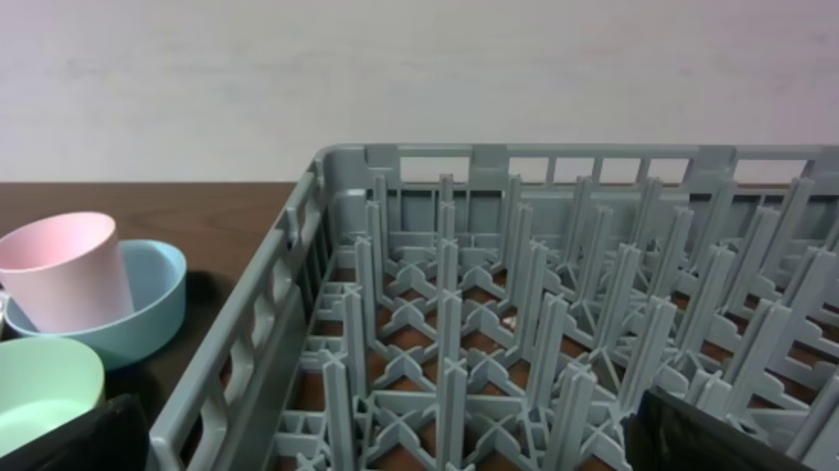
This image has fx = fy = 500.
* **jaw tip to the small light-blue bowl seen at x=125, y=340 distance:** 294 mm
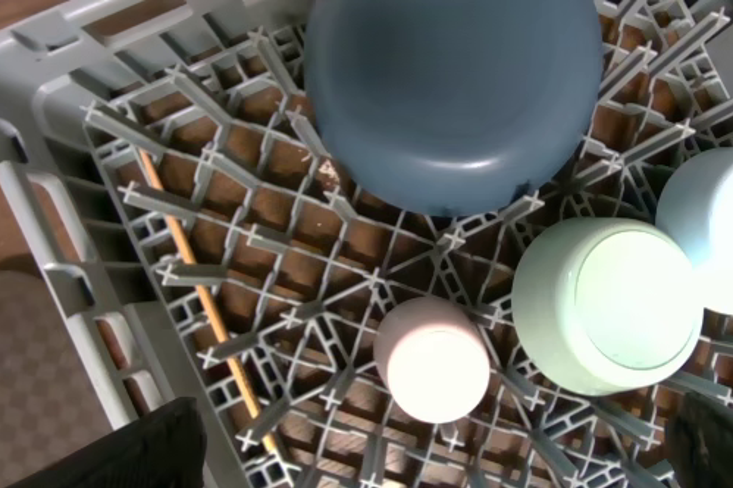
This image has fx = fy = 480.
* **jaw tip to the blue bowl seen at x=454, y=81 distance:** 231 mm
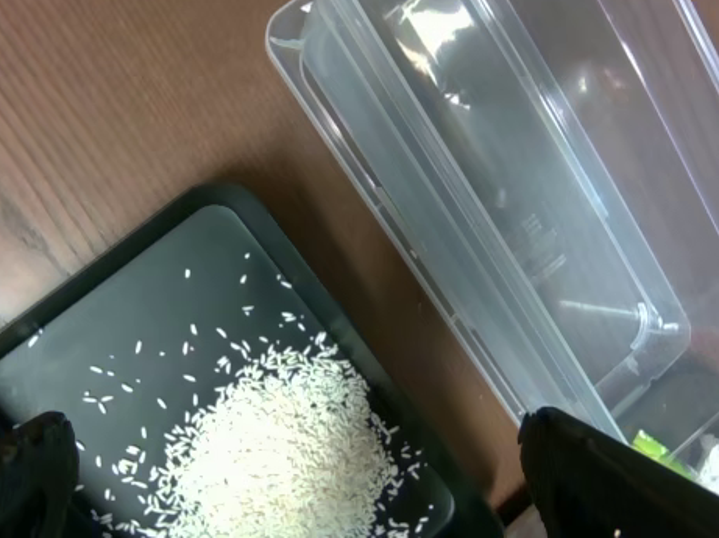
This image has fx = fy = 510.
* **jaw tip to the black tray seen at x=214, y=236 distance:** 193 mm
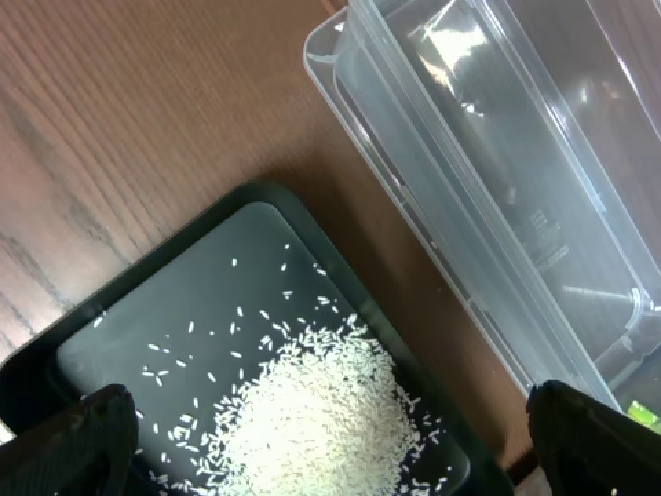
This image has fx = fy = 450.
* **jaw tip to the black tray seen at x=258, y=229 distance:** 193 mm
